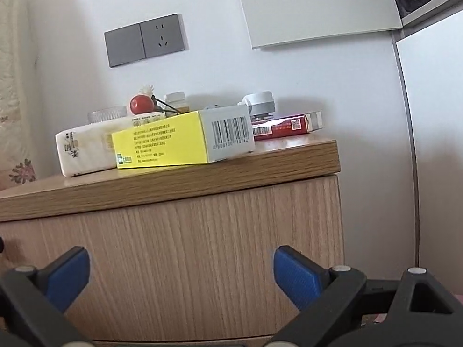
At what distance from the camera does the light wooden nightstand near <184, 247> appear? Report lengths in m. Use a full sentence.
From where the picture was taken, the light wooden nightstand near <184, 247> is about 0.290 meters away.

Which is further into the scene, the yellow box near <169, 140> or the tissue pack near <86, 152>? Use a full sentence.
From the camera's viewpoint, the farther of the yellow box near <169, 140> and the tissue pack near <86, 152> is the tissue pack.

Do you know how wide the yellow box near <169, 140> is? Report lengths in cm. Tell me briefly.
For the yellow box near <169, 140>, the width is 4.0 centimeters.

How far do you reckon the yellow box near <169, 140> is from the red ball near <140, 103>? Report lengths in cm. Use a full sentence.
The red ball near <140, 103> lies at a distance from the yellow box near <169, 140> of about 18.7 centimeters.

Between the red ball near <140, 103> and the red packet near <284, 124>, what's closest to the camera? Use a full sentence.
The nearer to the camera, of the red ball near <140, 103> and the red packet near <284, 124>, is the red packet.

